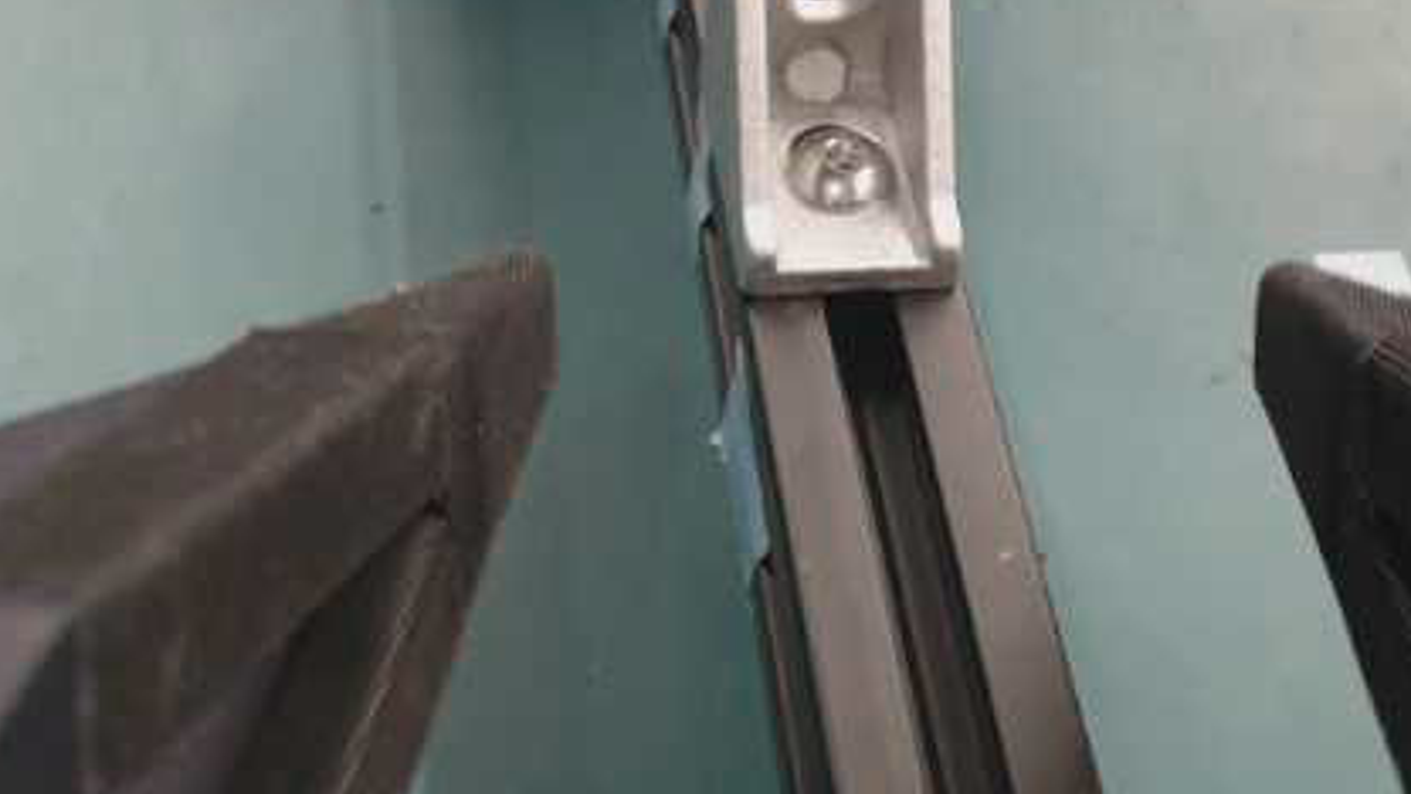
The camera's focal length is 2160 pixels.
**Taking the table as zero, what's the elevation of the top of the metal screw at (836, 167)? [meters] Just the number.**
0.040

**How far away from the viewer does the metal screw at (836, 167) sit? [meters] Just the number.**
0.188

